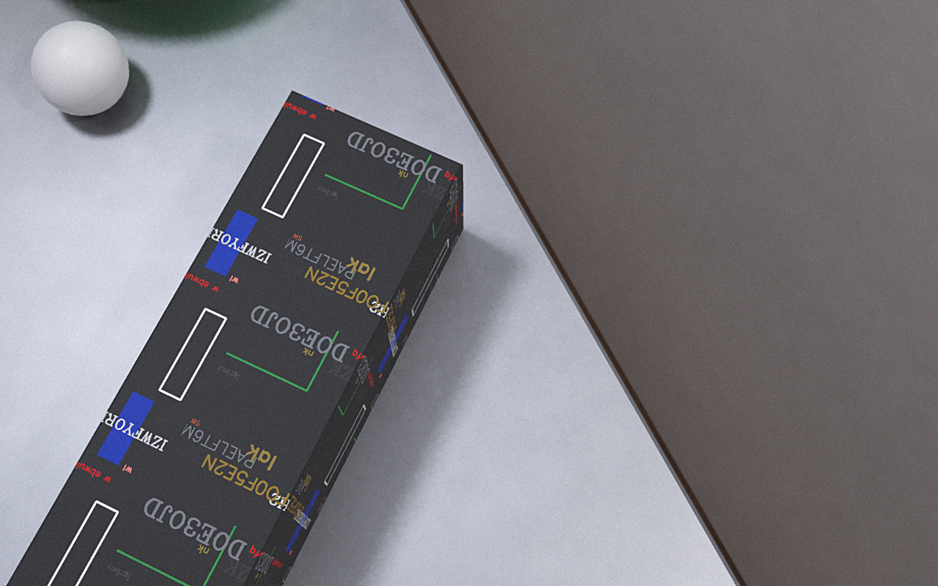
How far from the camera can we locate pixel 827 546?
1.048 metres

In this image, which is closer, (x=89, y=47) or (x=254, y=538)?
(x=254, y=538)

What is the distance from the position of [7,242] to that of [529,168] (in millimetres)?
975

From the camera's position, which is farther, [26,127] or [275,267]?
[26,127]

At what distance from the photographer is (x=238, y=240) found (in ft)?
1.394

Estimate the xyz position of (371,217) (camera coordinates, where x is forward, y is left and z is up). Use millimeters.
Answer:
(428, 36, 28)

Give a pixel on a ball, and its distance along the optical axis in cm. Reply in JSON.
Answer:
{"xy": [80, 68], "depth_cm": 48.1}

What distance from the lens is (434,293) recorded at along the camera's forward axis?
19.30 inches

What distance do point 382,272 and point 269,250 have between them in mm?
42

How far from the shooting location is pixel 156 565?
0.390 meters

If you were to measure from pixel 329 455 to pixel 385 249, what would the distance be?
0.079m

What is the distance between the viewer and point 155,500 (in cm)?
39.6

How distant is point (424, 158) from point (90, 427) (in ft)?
0.578

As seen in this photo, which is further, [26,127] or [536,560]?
[26,127]

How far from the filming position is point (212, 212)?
1.645 ft

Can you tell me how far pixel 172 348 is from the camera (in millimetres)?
412

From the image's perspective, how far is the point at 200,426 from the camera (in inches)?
15.90

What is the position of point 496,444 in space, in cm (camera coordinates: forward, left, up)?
(47.1, -1.1, -6.1)
